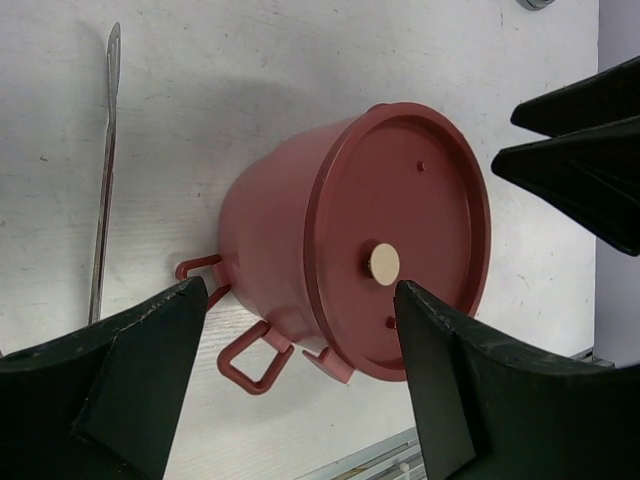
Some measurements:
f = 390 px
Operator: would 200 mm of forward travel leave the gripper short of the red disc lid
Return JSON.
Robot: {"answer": false}
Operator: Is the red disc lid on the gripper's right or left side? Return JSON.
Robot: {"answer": "right"}
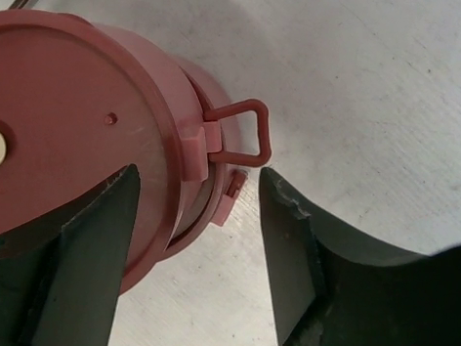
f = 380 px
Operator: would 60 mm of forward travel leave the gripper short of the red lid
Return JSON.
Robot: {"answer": false}
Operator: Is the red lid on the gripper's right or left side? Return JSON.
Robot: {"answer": "left"}
